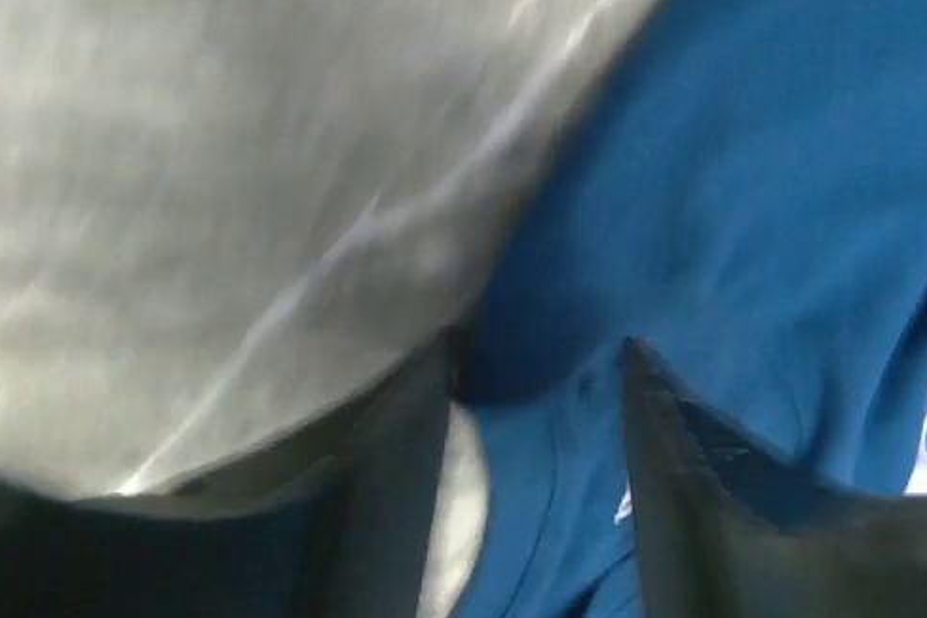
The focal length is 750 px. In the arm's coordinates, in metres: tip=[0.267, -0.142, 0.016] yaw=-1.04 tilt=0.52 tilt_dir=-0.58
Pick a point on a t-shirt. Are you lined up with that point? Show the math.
T-shirt: at (870, 86)
Going straight down, the gripper lands at: (516, 323)
Offset right in the image ≈ 0.084 m
Offset up in the image ≈ 0.038 m
Image right, in the arm's axes = (cos(yaw), sin(yaw)) = (cos(-1.04), sin(-1.04)) = (0.506, -0.862)
Image up, in the arm's axes = (-sin(yaw), cos(yaw)) = (0.862, 0.506)
Move = offset right · image right + offset up · image up = 0.084 · (0.506, -0.862) + 0.038 · (0.862, 0.506) = (0.075, -0.053) m
New position = tip + move = (0.267, -0.142) + (0.075, -0.053) = (0.342, -0.195) m
Length of the move = √(0.075² + (-0.053)²) = 0.092 m
Lined up (within 0.02 m)? 0.092 ≥ 0.02, so no
